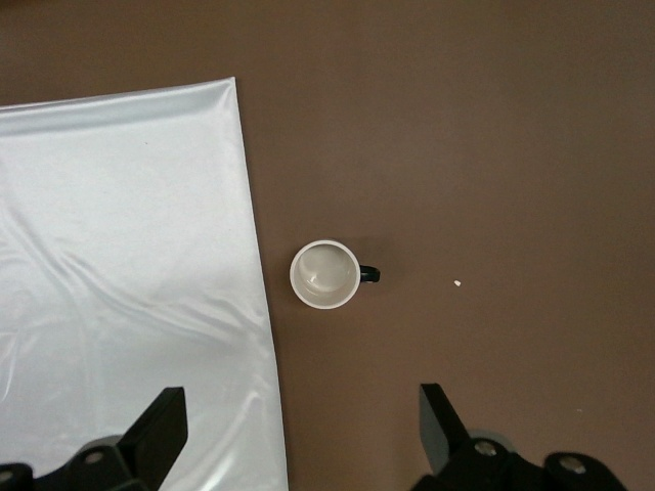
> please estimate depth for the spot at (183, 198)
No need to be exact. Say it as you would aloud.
sixty-one centimetres
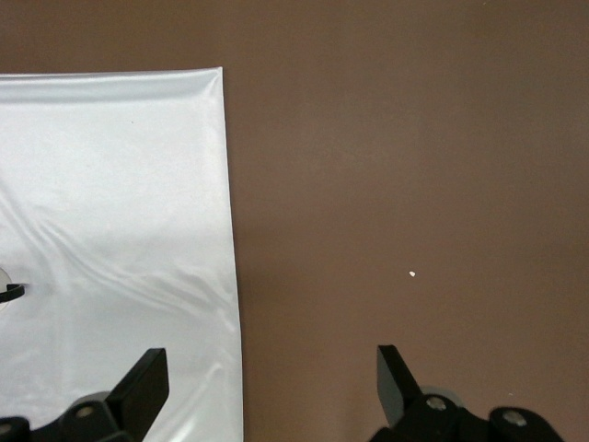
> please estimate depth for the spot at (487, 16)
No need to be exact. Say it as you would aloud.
fifty-seven centimetres
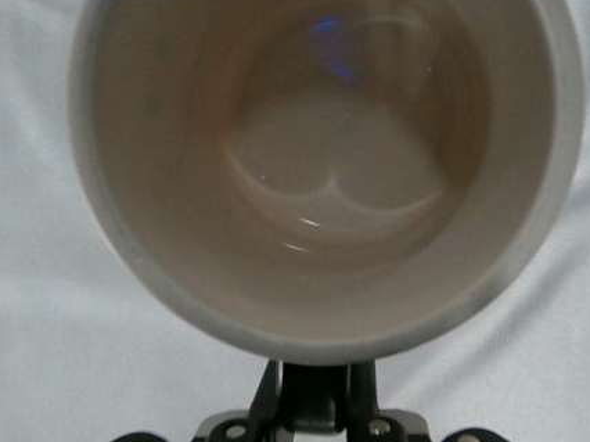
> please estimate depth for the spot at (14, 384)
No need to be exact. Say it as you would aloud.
twenty-eight centimetres
